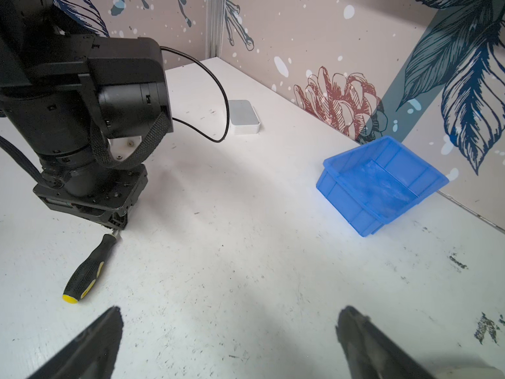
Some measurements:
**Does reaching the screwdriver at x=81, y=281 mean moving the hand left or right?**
left

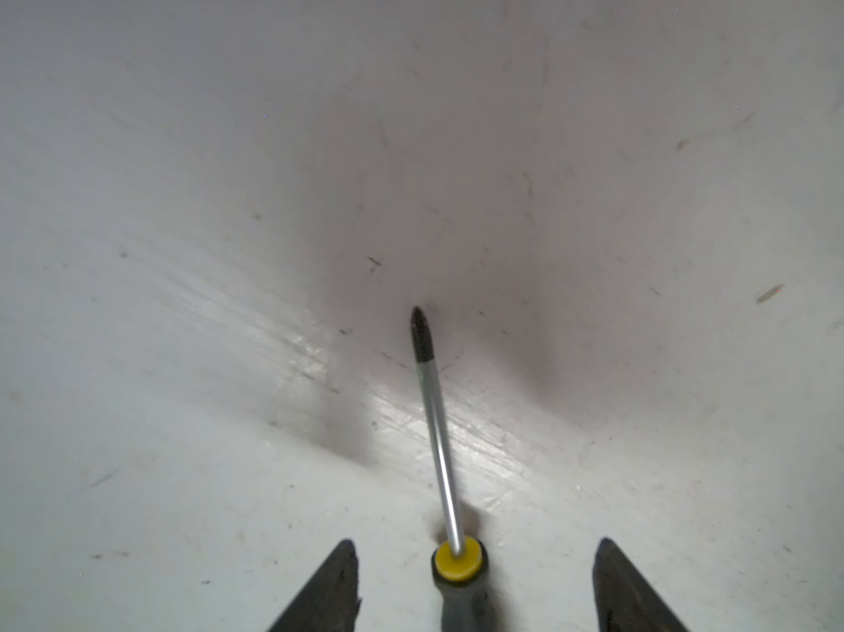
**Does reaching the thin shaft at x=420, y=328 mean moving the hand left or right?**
left

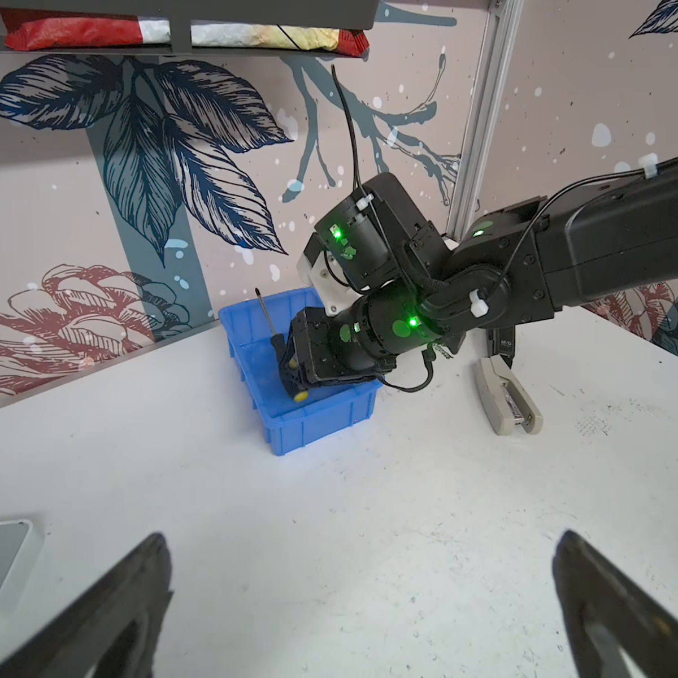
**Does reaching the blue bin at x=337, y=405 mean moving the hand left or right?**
left

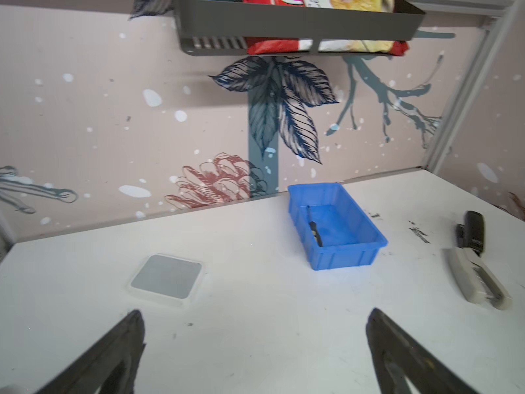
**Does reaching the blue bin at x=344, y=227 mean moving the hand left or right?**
right

